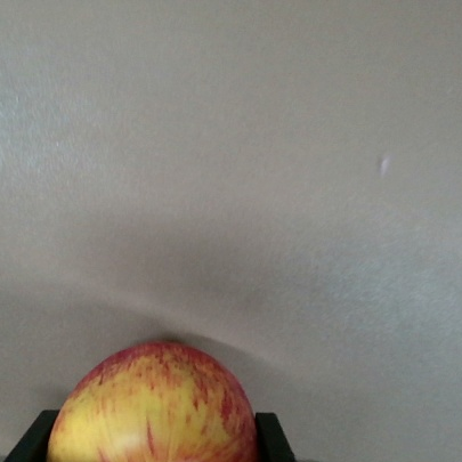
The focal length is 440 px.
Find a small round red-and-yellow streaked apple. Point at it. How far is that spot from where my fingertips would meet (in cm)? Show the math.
Where the fingertips would meet: pixel (158, 445), depth ≈ 16.4 cm
Small round red-and-yellow streaked apple: pixel (153, 461), depth ≈ 12.1 cm
Ahead = object depth - fingertip depth = 12.1 - 16.4 = -4.3 cm
Right of the fingertips ≈ 0.1 cm
Down from the fingertips ≈ -1.2 cm
Distance = √(ahead² + right² + down²) = √((-4.3)² + 0.1² + (-1.2)²) = 4.5 cm
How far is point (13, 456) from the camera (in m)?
0.12
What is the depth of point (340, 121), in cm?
17.6
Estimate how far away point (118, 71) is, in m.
0.17
